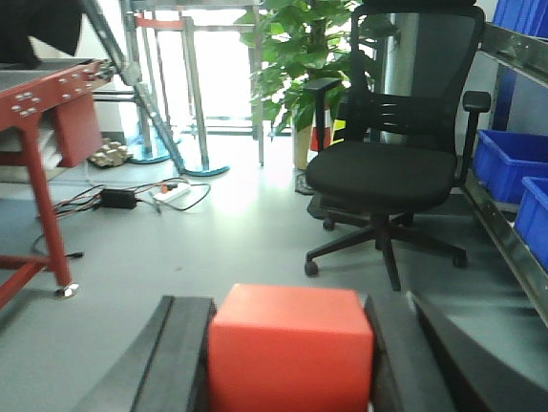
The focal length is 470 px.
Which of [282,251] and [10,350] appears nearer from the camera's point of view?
[10,350]

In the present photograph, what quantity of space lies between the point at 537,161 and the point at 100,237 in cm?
181.3

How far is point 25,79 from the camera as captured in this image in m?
1.56

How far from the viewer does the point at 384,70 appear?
6.336 feet

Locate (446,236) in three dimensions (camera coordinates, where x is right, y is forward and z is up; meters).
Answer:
(0.742, 2.031, -0.131)

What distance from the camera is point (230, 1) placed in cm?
240.9

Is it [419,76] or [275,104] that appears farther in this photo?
[275,104]

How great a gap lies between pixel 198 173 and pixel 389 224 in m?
1.29

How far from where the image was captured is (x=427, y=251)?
1.93m

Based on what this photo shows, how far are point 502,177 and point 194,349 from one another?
1.65 meters

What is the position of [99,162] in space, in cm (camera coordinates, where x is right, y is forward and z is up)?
(-103.5, 283.7, 26.3)

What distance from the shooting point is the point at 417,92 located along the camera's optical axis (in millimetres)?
1796

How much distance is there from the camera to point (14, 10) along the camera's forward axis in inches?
63.95

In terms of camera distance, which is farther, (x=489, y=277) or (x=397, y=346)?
(x=489, y=277)

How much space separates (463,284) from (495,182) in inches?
15.65

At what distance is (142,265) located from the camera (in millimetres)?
1926

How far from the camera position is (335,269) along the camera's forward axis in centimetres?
184.4

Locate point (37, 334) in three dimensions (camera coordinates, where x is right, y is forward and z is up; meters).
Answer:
(-0.777, 1.594, -0.421)

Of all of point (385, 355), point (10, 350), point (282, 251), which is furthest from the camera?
point (282, 251)

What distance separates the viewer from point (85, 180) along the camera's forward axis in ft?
8.90

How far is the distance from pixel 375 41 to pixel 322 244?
34.35 inches

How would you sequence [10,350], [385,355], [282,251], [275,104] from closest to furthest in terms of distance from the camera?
[385,355], [10,350], [282,251], [275,104]

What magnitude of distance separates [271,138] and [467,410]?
10.233ft
